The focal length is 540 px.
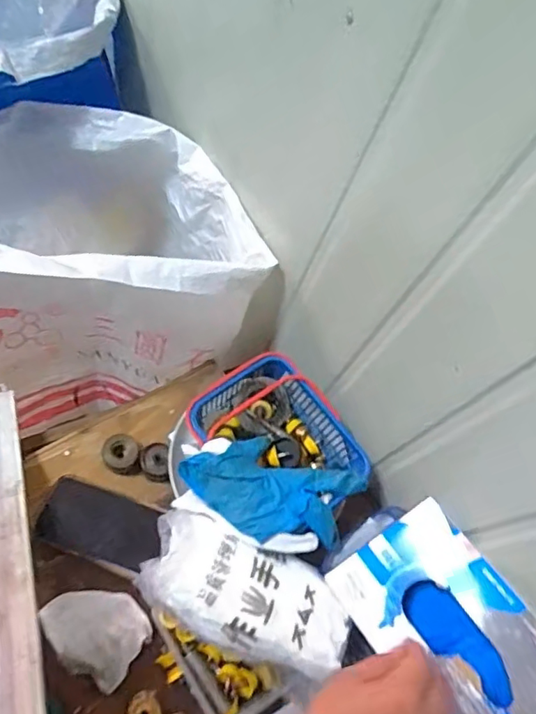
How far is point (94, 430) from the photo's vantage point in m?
0.608

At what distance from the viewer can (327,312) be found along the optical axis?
24.31 inches

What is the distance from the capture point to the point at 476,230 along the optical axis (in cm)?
38.7

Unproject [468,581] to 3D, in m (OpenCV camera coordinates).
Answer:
(0.169, 0.196, 0.471)

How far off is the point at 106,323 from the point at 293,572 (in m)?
0.370

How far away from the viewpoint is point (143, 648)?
513mm

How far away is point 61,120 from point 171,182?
0.148 m

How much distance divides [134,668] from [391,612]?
259 millimetres

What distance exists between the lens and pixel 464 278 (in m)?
0.412

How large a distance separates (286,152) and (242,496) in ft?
1.247

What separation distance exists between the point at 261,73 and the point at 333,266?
0.255 meters

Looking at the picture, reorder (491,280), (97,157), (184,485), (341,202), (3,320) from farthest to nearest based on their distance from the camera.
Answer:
(97,157) > (3,320) > (184,485) > (341,202) > (491,280)

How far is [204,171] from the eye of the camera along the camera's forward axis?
65.2 cm

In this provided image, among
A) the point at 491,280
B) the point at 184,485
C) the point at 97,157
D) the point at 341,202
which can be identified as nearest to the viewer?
the point at 491,280

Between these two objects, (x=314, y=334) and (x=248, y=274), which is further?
(x=314, y=334)

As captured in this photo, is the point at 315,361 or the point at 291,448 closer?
the point at 291,448

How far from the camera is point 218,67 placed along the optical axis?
67.8cm

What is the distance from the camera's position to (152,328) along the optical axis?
653mm

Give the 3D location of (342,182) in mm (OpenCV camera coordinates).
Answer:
(60, -145, 483)

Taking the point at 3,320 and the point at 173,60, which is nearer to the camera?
the point at 3,320

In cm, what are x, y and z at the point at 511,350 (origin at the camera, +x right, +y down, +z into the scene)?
(16.9, -0.2, 40.6)

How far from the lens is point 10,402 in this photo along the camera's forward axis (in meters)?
0.604

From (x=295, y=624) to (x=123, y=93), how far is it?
2.438 ft
